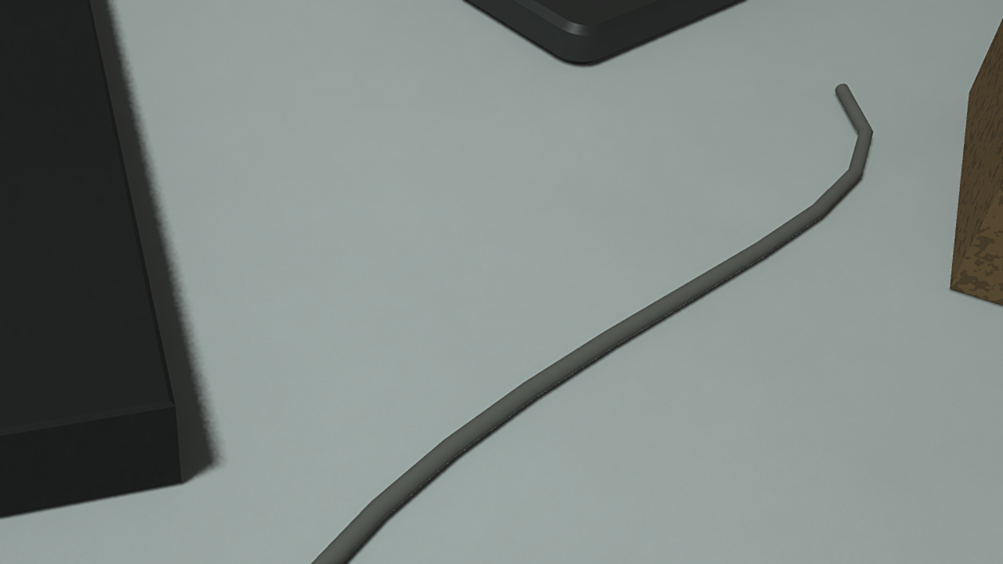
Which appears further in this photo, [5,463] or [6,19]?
[6,19]

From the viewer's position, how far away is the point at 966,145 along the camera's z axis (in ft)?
1.019

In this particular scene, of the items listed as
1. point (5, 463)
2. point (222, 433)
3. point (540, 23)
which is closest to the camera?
point (5, 463)

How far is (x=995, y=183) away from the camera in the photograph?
25.5cm

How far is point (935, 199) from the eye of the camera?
295 mm

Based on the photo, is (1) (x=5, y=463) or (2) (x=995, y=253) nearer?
(1) (x=5, y=463)

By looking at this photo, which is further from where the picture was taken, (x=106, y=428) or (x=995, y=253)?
(x=995, y=253)

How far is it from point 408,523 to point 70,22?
14.6 centimetres

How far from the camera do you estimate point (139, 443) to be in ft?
0.625

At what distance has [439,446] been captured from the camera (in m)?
0.209

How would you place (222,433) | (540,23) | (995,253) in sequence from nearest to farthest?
(222,433)
(995,253)
(540,23)

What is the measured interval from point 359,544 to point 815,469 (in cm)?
8.7

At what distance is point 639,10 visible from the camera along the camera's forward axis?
0.326 metres

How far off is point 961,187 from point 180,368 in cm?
19.6

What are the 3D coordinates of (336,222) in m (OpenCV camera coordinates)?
(-0.036, -0.013, 0.258)

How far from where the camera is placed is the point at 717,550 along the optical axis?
0.205m

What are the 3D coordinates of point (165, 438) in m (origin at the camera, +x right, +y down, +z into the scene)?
(-0.055, 0.025, 0.192)

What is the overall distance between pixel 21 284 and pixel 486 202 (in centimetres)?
10.6

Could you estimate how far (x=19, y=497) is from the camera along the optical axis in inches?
7.44

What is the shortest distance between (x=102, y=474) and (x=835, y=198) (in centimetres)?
18.0

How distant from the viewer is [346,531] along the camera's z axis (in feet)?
0.634

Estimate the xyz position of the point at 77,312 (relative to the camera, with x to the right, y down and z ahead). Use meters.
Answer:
(-0.072, 0.005, 0.199)

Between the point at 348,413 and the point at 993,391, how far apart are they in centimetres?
13.3
